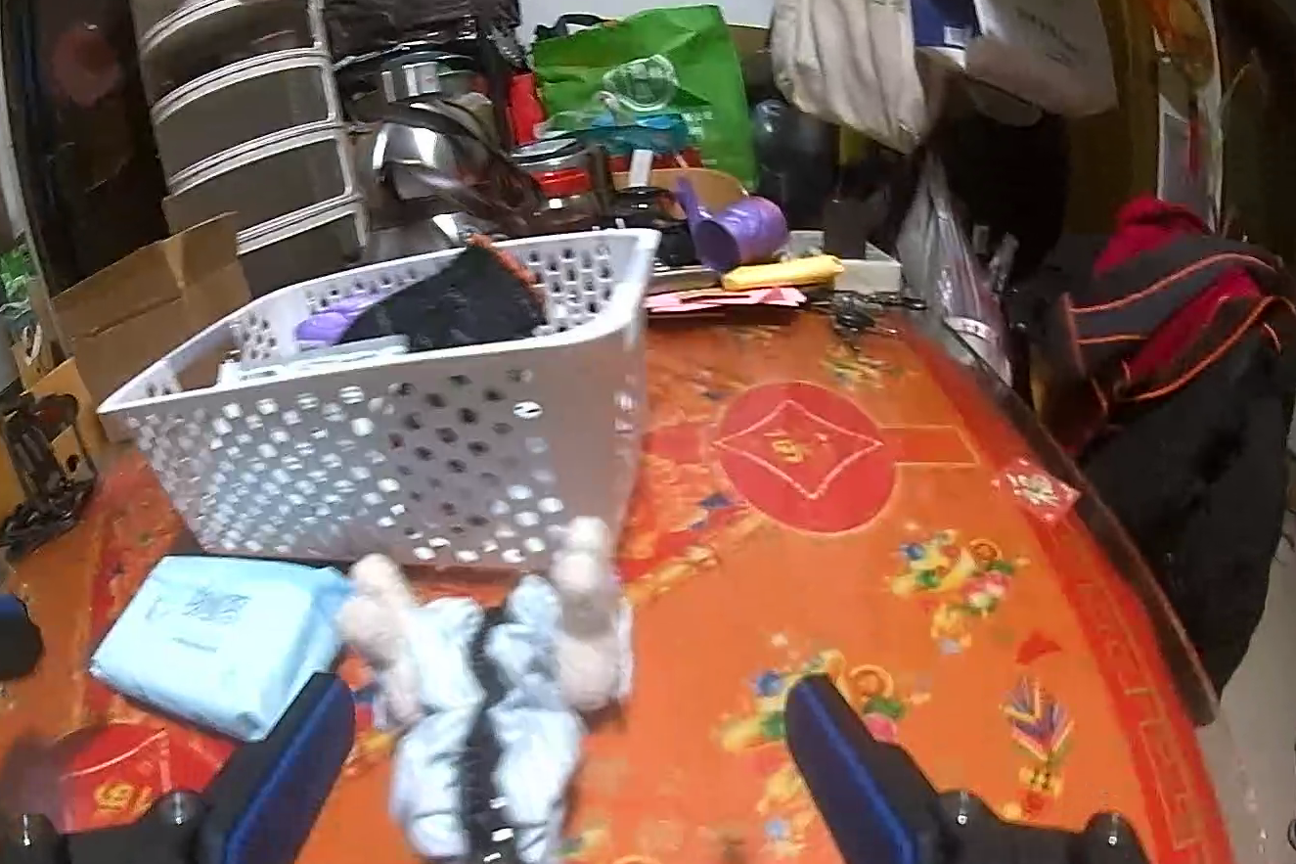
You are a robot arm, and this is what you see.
Taking x to grow rightward, would the offset dx = x_object - x_centre for the light blue soft pack be positive or negative? Format: JSON
=> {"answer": "negative"}
To hold on to the light blue soft pack for as long as possible while panning, which way should the camera go, right or left? Format: JSON
=> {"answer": "left"}
